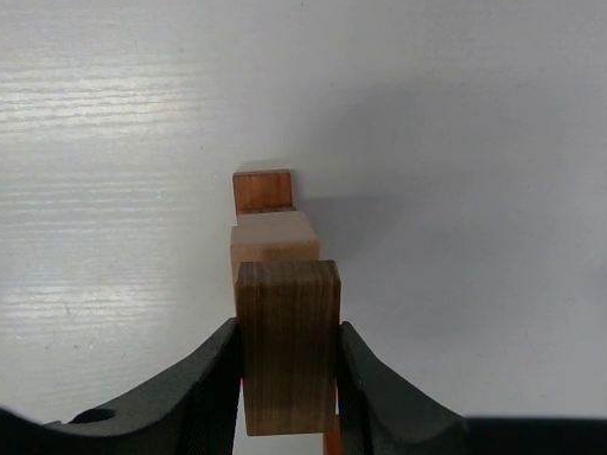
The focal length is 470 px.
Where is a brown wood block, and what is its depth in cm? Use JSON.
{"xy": [287, 300], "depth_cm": 13.7}
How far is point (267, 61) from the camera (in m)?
0.233
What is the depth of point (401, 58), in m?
0.240
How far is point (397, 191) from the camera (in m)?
0.263
